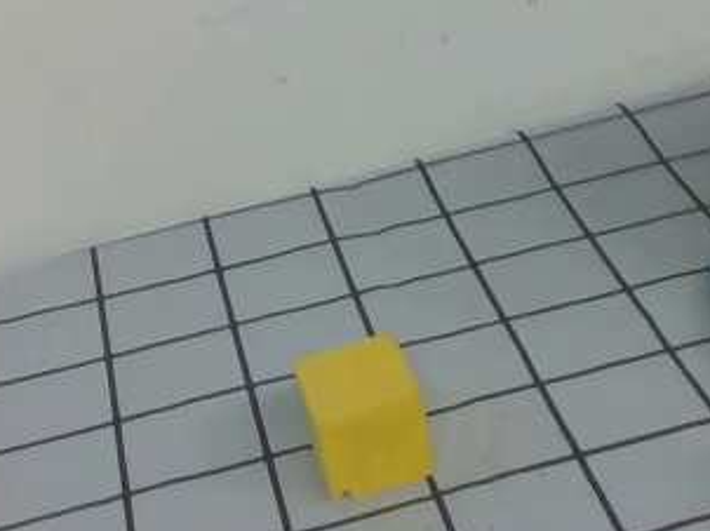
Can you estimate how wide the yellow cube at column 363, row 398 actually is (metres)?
It's about 0.035 meters across.

